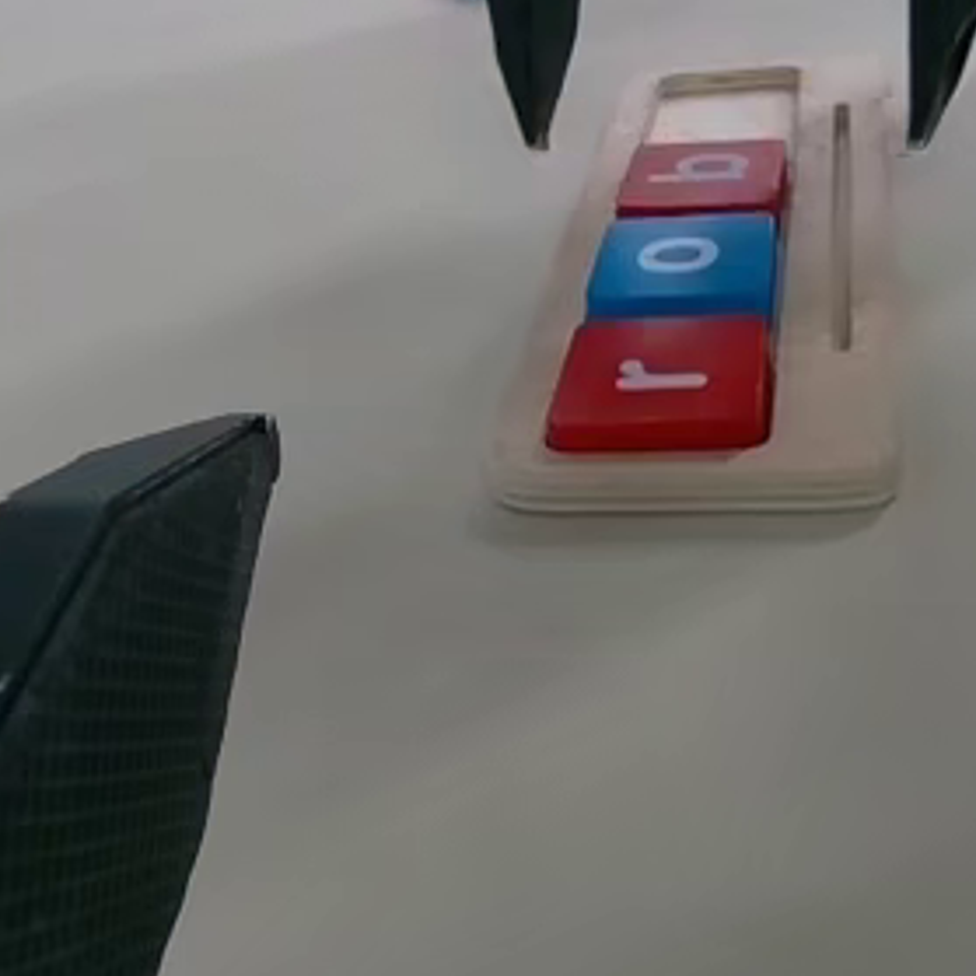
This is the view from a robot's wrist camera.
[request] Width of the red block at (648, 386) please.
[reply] 3.2 centimetres.
